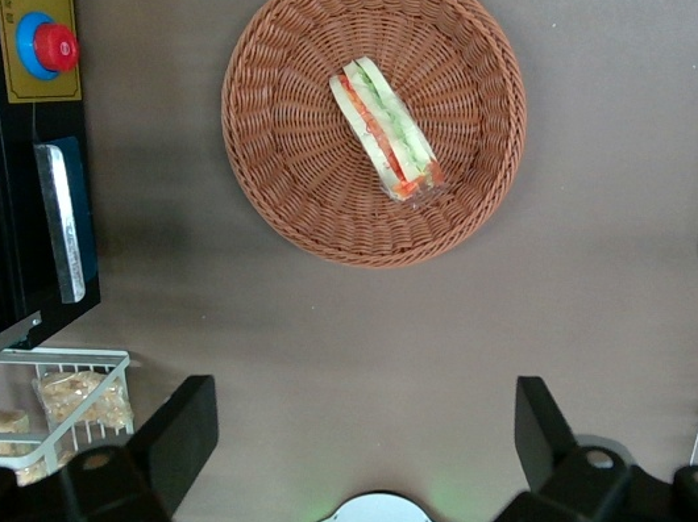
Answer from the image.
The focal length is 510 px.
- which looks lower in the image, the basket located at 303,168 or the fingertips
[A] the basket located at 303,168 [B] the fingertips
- [B] the fingertips
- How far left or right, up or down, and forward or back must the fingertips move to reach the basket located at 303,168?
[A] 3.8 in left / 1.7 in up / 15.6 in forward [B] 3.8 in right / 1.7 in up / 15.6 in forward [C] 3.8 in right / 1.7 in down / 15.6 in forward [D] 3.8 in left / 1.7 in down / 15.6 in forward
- [A] 3.8 in left / 1.7 in up / 15.6 in forward
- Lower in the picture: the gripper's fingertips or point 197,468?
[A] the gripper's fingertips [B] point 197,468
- [B] point 197,468
